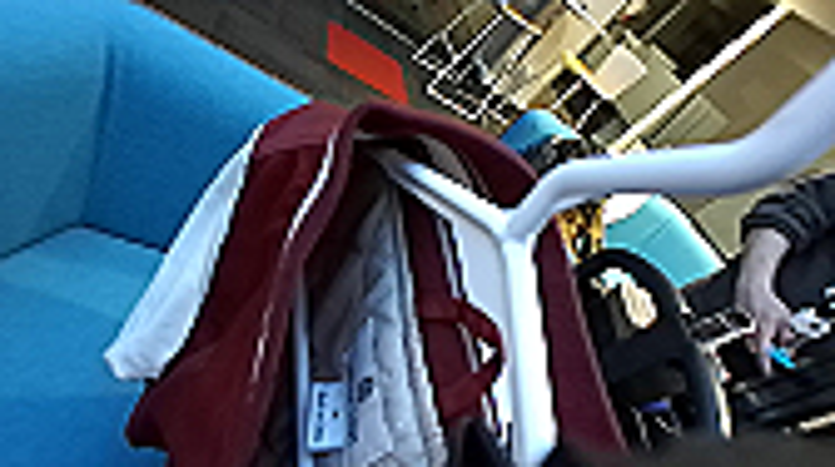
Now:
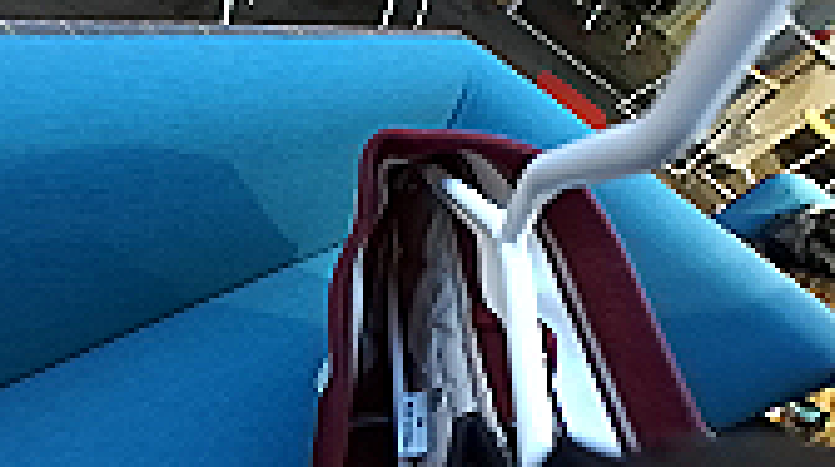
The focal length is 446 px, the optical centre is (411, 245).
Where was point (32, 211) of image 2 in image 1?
out of view
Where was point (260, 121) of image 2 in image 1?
out of view
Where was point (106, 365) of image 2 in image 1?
out of view
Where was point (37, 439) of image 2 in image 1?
out of view
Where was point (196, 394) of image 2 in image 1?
out of view
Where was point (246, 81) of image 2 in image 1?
out of view
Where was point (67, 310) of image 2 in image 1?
out of view
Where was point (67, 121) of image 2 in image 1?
out of view
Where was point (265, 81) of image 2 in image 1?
out of view
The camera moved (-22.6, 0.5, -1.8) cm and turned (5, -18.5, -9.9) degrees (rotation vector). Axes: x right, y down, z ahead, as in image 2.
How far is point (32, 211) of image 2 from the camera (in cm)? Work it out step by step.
Same point in image 1: out of view, so can't triangulate
Depth by eye: about 33.5 cm
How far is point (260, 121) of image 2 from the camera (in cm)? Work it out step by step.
Same point in image 1: out of view, so can't triangulate
Depth by eye: about 45.1 cm
